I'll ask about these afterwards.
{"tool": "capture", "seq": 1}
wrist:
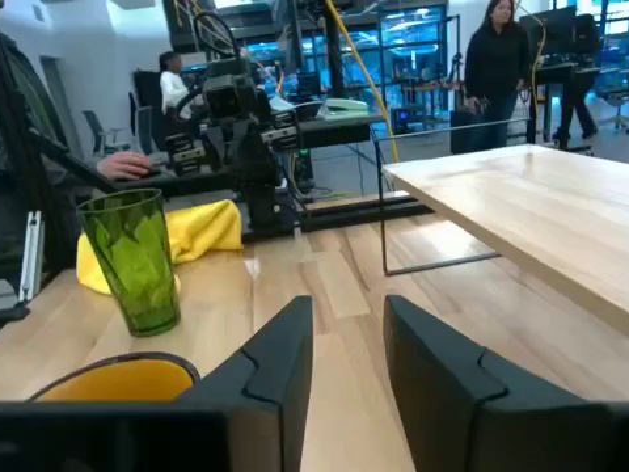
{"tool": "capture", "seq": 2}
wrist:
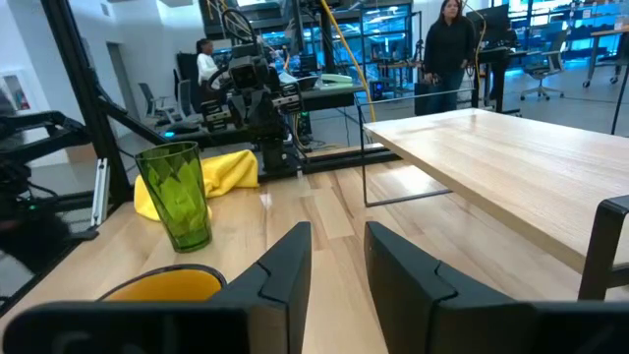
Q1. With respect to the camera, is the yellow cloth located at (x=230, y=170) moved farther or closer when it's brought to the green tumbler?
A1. closer

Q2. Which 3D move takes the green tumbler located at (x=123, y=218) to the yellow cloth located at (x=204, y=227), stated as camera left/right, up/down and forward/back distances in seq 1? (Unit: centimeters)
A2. 1.8 cm right, 0.2 cm down and 26.4 cm forward

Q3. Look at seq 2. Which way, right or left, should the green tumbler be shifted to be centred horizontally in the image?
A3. right

